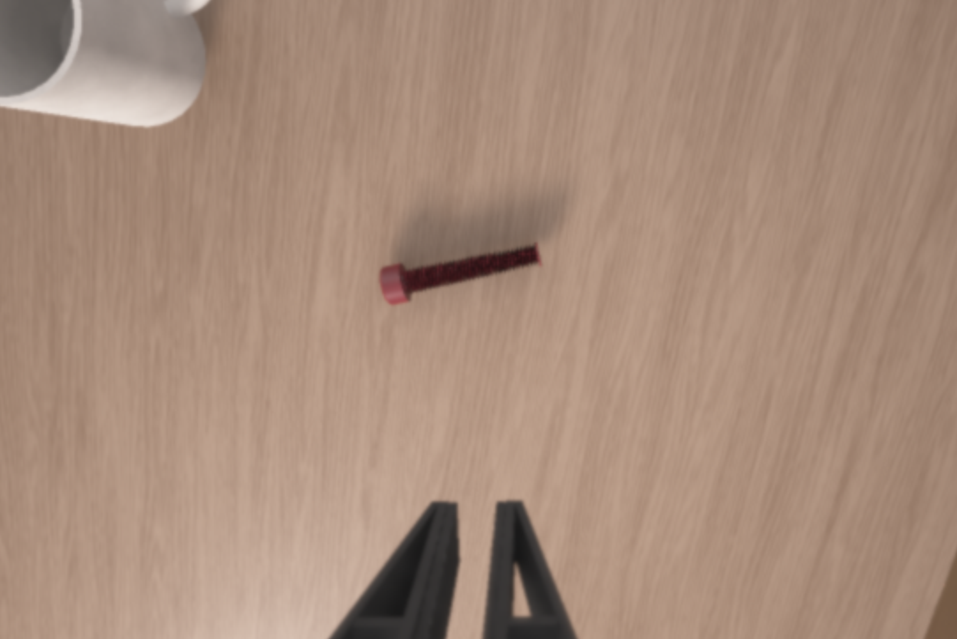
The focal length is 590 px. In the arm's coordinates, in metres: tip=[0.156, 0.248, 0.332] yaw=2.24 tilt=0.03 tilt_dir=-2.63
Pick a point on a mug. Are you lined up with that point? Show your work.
Mug: at (117, 22)
Going straight down, the gripper lands at: (514, 279)
Gap right in the image ≈ -0.179 m
Gap up in the image ≈ 0.135 m
Image right, in the arm's axes = (cos(yaw), sin(yaw)) = (cos(2.24), sin(2.24)) = (-0.620, 0.784)
Image up, in the arm's axes = (-sin(yaw), cos(yaw)) = (-0.784, -0.620)
Move = gap right × image right + gap up × image up = -0.179 × (-0.620, 0.784) + 0.135 × (-0.784, -0.620) = (0.005, -0.224) m
Goal = tip + move = (0.156, 0.248) + (0.005, -0.224) = (0.161, 0.024) m
Distance to move = √(0.005² + (-0.224)²) = 0.224 m
Lined up (within 0.02 m)? 0.224 ≥ 0.02, so no
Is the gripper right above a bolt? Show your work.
Bolt: at (451, 271)
Going straight down, the gripper lands at: (514, 279)
Gap right in the image ≈ -0.037 m
Gap up in the image ≈ 0.008 m
Image right, in the arm's axes = (cos(yaw), sin(yaw)) = (cos(2.24), sin(2.24)) = (-0.620, 0.784)
Image up, in the arm's axes = (-sin(yaw), cos(yaw)) = (-0.784, -0.620)
Move = gap right × image right + gap up × image up = -0.037 × (-0.620, 0.784) + 0.008 × (-0.784, -0.620) = (0.017, -0.034) m
Goal = tip + move = (0.156, 0.248) + (0.017, -0.034) = (0.173, 0.214) m
Distance to move = √(0.017² + (-0.034)²) = 0.038 m
Lined up (within 0.02 m)? 0.038 ≥ 0.02, so no
